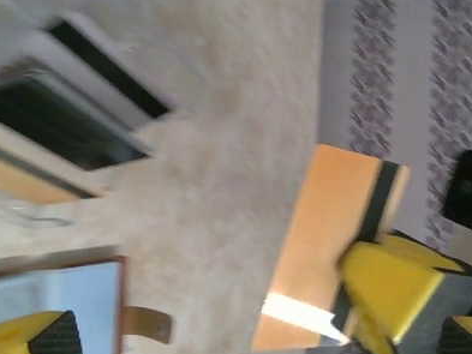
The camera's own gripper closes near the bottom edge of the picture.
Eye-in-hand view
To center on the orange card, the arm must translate right.
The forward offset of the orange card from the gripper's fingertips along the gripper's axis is 8.9 centimeters.
